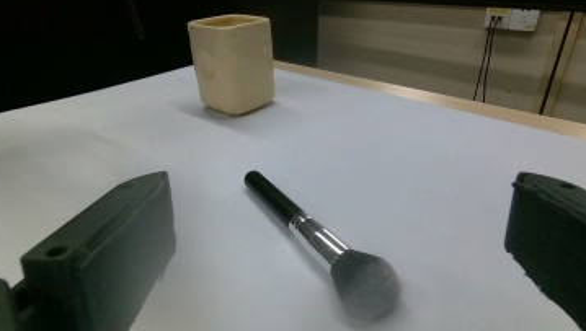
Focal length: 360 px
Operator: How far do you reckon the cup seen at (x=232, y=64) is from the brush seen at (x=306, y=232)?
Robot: About 25.3cm apart.
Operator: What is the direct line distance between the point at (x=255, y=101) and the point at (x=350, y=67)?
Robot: I'd say 136.4cm.
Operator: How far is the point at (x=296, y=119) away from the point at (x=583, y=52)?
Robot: About 124.3cm apart.
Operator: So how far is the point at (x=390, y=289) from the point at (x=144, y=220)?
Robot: Close to 14.7cm.
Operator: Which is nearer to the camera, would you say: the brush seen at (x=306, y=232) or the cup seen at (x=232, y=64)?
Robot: The brush, I think.
